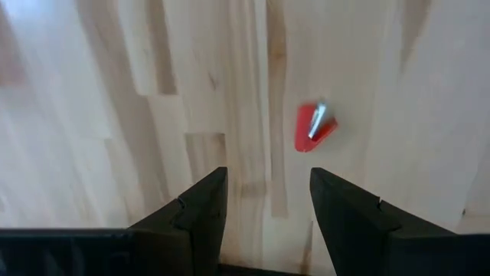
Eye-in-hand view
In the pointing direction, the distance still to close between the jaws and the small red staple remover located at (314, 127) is 5 in.
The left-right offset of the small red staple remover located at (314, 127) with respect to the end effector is 2 in to the right.
